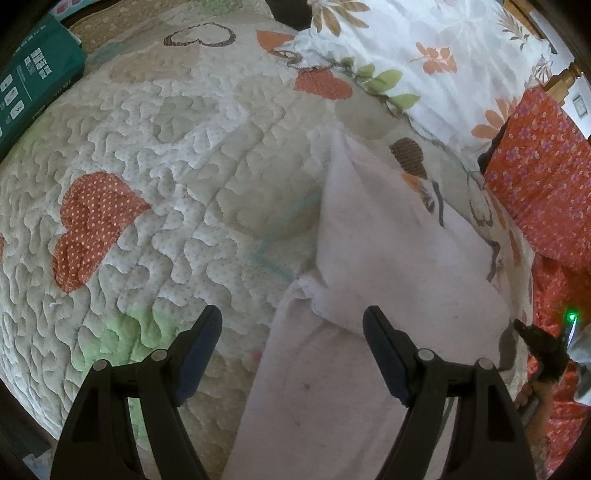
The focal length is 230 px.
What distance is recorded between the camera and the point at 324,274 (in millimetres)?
166

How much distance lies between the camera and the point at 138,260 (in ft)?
0.398

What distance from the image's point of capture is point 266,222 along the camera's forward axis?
0.170 metres

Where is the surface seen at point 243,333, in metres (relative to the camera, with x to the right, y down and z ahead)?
(-0.031, 0.056, 0.136)

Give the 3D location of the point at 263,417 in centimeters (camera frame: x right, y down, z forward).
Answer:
(-1.9, 11.2, 11.7)

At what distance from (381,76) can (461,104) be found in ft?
0.461

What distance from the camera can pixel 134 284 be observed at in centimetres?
11.6

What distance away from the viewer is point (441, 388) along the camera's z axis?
5.0 centimetres

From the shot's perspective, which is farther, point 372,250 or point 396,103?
point 396,103

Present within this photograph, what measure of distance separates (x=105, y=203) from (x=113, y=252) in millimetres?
42

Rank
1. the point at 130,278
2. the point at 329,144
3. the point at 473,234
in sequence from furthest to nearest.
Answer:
the point at 473,234, the point at 329,144, the point at 130,278

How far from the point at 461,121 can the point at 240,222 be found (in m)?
0.383

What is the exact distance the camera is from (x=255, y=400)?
0.121m

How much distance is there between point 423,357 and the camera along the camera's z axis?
0.215 ft

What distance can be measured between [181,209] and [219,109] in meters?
0.111

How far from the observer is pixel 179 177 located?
0.492 feet

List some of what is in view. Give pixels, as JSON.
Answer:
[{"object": "floral pillow", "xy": [424, 44]}, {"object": "garment", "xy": [388, 258]}]

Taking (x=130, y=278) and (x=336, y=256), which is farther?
(x=336, y=256)
